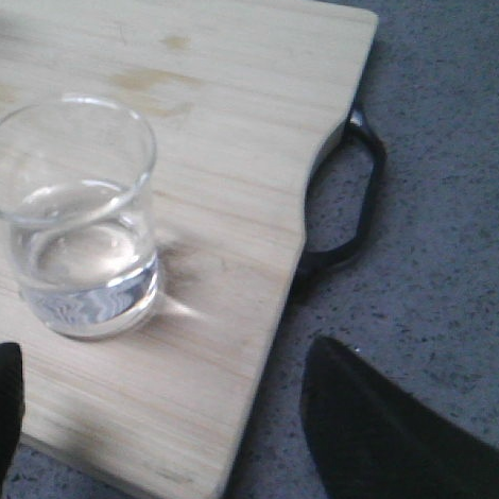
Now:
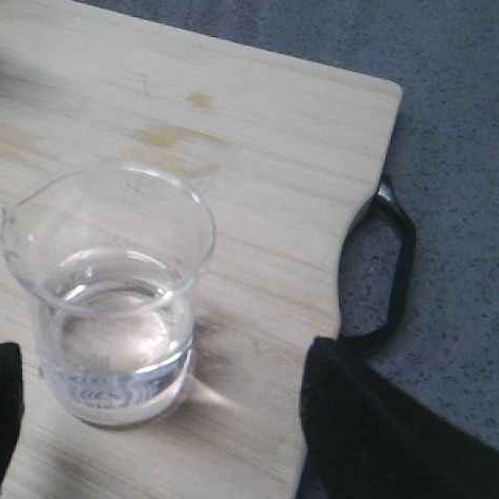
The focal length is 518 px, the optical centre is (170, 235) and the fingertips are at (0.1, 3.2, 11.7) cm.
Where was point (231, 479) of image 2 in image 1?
[197, 377]
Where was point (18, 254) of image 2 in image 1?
out of view
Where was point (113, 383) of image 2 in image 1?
[82, 294]
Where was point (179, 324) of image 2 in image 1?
[139, 240]
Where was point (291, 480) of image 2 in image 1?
[253, 376]
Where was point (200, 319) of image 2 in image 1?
[171, 243]
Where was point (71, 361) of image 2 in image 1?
[45, 280]
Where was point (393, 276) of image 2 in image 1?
[363, 197]
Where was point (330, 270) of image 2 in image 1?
[297, 193]
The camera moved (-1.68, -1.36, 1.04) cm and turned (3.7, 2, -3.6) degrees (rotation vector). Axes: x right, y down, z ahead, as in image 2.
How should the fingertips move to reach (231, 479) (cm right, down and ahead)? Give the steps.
Same point in image 1: (197, 377)
Lens distortion: small
Without the rotation = (197, 377) rotated by (-3.7, -2, 3.6) degrees = (169, 414)
Parallax in y = 414 - 479 = -65 px
Pixels from centre = 414 - 235 = 179 px
Depth = (focal length * move down - pixels from centre * move ahead) / parallax = (518 * (-1.36) - 179 * 1.04) / (-65) = (-704.48 - 186.16) / (-65) = -890.64 / (-65) = 13.7 cm
Right of the camera = (x - centre x) * depth / focal length = (231 - 170) * 13.7 / 518 = 1.6 cm
Down from the camera = (y - centre y) * depth / focal length = (479 - 235) * 13.7 / 518 = 6.5 cm
Offset = (right, down, depth) - fingertips = (1.6, 6.5, 13.7) - (0.1, 3.2, 11.7) = (1.5, 3.3, 2.0) cm
Between the fingers? no
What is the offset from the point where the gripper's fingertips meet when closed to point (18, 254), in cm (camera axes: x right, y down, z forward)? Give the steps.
Same point in image 1: out of view, so can't triangulate
Estimated depth: about 11.9 cm
Right of the camera = (x - centre x) * depth / focal length = (18 - 170) * 11.9 / 518 = -3.5 cm
Down from the camera = (y - centre y) * depth / focal length = (254 - 235) * 11.9 / 518 = 0.4 cm
Offset = (right, down, depth) - fingertips = (-3.5, 0.4, 11.9) - (0.1, 3.2, 11.7) = (-3.6, -2.8, 0.2) cm
Between the fingers? no
